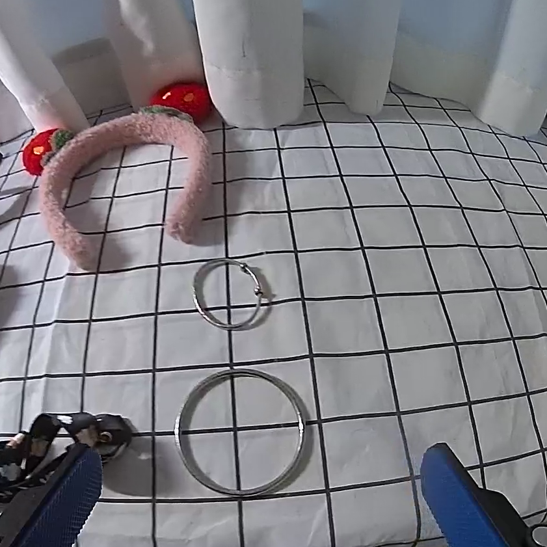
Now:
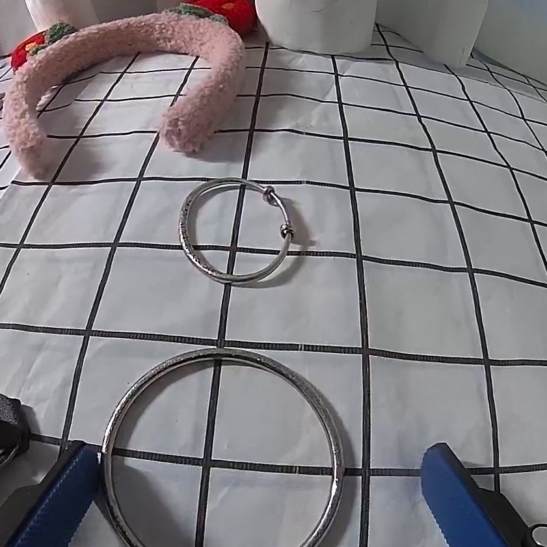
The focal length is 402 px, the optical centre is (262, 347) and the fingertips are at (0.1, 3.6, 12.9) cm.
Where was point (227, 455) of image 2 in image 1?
[244, 423]
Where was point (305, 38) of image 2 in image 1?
[251, 119]
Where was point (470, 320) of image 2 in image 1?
[375, 327]
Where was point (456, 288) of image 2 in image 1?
[366, 308]
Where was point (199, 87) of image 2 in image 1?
[185, 192]
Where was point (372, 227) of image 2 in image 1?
[310, 278]
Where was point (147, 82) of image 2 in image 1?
[141, 176]
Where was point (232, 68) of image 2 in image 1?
[204, 170]
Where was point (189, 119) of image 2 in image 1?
[185, 221]
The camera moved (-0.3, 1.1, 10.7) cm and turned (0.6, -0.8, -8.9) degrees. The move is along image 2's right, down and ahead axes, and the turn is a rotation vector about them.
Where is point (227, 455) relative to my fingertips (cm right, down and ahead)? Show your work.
In image 1: (244, 423)
Lens distortion: small
Corrected for the turn = (244, 423) rotated by (-0.6, 0.8, 8.9) degrees = (238, 424)
Disparity in y = 424 - 455 = -31 px
Pixels from centre = 424 - 347 = 77 px
Depth = (focal length × move down - pixels from centre × move ahead) / disparity = (402 × 1.1 - 77 × 10.7) / (-31) = (442.2 - 823.9) / (-31) = -381.7 / (-31) = 12.3 cm
Right of the camera = (x - centre x) × depth / focal length = (227 - 262) × 12.3 / 402 = -1.1 cm
Down from the camera = (y - centre y) × depth / focal length = (455 - 347) × 12.3 / 402 = 3.3 cm
Offset = (right, down, depth) - fingertips = (-1.1, 3.3, 12.3) - (0.1, 3.6, 12.9) = (-1.2, -0.3, -0.6) cm
Between the fingers? yes
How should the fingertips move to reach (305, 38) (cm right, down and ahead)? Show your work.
In image 1: (251, 119)
Lens distortion: too large to triangulate
Estimated depth ≈ 21.3 cm
Right of the camera ≈ 2.9 cm
Down from the camera ≈ -21.1 cm
Offset = (right, down, depth) - fingertips = (2.9, -21.1, 21.3) - (0.1, 3.6, 12.9) = (2.8, -24.7, 8.4) cm
Between the fingers? no
